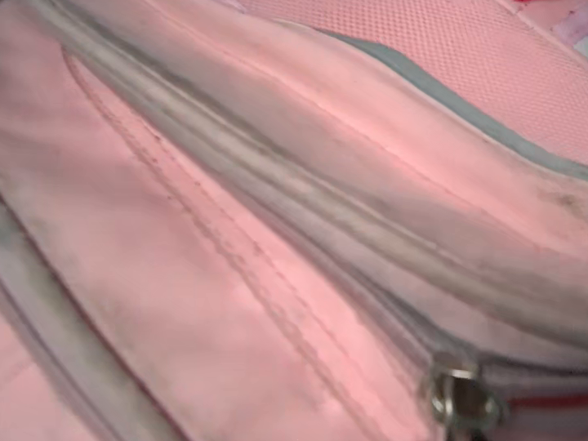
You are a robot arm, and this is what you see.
Looking at this photo, what's the depth of the point at (567,256)? No need to be exact. Tell me briefly.
=> Maybe 11 cm.
how far between the point at (149,161) and the point at (567,256)
No need to be exact. Tell me briefly.
=> About 9 cm, straight-line.
Tell me the distance between the point at (39,368) and the point at (7,210). No need to be exact. Answer in a sentence.
=> It's about 3 cm.
Work out how far the point at (39,368) is from the camera's viewpoint. No need to be exact. Tell me briefly.
=> Estimated at 13 cm.
Could you estimate how far the point at (4,302) is from the camera? No need to be exact. Tell me briefly.
=> 13 cm.
